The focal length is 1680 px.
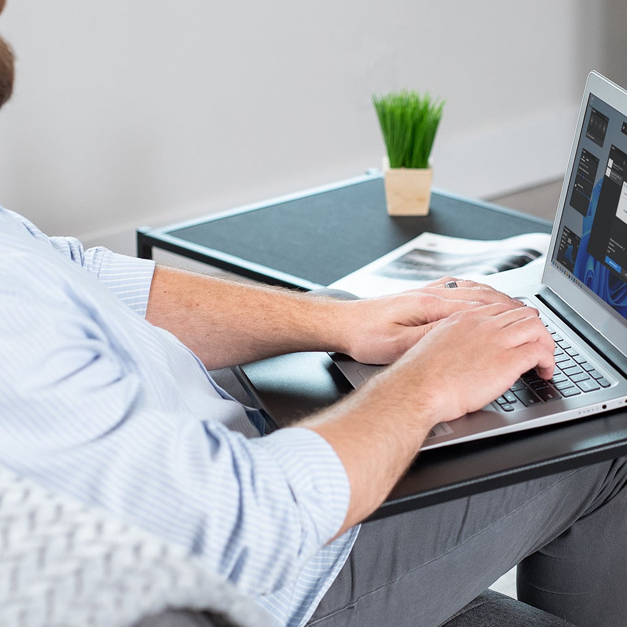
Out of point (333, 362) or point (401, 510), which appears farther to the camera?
point (333, 362)

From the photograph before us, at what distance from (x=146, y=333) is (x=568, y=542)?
1.82 feet

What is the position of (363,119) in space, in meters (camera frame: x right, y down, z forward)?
(0.12, -0.48, 4.14)

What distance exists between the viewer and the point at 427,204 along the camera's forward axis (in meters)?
2.43

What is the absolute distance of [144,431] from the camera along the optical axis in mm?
1282

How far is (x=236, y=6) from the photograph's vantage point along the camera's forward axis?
3843 mm

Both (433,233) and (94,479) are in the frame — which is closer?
(94,479)

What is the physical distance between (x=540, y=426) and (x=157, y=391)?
345 mm

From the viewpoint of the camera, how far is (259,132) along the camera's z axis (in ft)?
13.0

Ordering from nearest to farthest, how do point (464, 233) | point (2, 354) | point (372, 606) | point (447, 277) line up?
point (2, 354) < point (372, 606) < point (447, 277) < point (464, 233)

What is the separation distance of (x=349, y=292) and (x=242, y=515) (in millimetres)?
746

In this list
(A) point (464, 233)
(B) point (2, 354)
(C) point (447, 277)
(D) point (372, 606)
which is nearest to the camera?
(B) point (2, 354)

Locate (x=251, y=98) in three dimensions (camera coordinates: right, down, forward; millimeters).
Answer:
(-144, -500, 3933)

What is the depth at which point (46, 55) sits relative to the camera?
3.60 meters

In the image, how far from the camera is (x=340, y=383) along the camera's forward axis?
66.8 inches

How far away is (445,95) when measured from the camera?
4.22 metres

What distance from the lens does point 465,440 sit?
1.48m

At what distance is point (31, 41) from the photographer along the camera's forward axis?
358cm

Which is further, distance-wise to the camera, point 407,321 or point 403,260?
point 403,260

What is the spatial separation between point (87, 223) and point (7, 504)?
9.07 feet

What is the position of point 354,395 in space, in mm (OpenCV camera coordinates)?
(36, 73, 1487)

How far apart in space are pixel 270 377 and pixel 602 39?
9.86 ft

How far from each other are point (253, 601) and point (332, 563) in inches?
14.8
